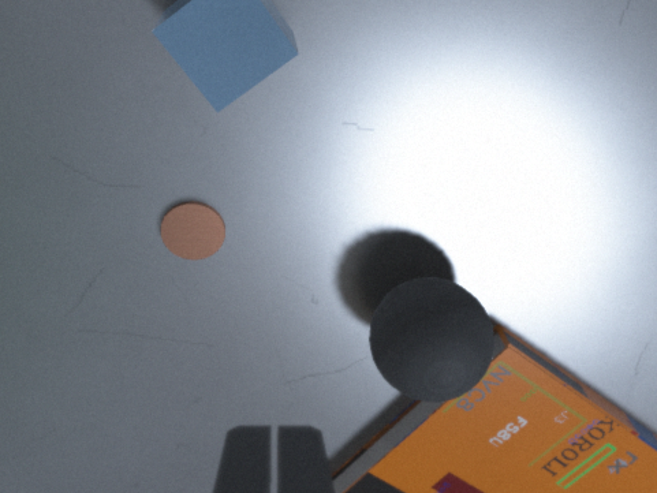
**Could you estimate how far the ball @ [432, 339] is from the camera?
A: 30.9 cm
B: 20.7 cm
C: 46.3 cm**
B

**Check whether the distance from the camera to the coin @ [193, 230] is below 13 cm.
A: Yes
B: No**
B

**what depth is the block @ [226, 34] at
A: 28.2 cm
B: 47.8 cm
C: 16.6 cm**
C

